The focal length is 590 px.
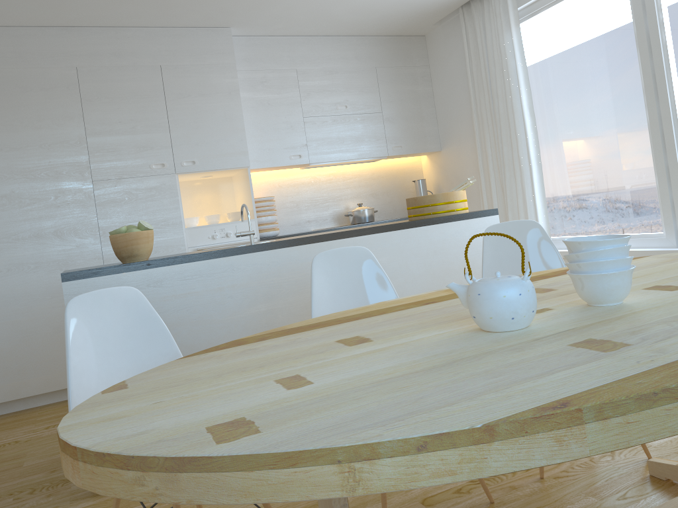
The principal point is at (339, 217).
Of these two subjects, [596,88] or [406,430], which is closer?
[406,430]

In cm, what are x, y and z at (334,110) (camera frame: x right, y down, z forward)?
(-4, -98, 535)

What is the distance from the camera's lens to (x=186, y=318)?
2768mm

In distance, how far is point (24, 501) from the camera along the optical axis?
8.29ft

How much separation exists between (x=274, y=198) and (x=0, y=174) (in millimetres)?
2240

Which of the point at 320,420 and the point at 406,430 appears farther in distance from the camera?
the point at 320,420

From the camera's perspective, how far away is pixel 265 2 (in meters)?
4.39

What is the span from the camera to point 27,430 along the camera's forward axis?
358cm

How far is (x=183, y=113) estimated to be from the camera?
4.60 meters

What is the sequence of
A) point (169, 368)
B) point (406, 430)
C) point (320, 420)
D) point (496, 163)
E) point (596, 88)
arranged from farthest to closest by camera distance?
1. point (496, 163)
2. point (596, 88)
3. point (169, 368)
4. point (320, 420)
5. point (406, 430)

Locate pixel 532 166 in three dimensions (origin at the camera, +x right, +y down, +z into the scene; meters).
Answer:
(1.50, -0.39, 4.55)

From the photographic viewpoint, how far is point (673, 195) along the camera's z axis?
3658mm

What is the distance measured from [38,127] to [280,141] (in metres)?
1.89

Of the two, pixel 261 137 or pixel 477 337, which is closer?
pixel 477 337

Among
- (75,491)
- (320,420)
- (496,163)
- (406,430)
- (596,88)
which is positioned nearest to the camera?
(406,430)

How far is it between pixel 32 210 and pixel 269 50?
2.32 metres

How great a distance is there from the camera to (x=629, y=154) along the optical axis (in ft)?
12.9

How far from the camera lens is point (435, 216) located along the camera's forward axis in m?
3.50

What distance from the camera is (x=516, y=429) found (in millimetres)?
748

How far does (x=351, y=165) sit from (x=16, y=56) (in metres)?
2.99

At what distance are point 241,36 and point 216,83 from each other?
596mm

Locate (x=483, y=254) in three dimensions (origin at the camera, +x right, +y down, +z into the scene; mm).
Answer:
(627, 165, 2552)

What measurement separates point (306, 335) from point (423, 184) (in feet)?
14.7
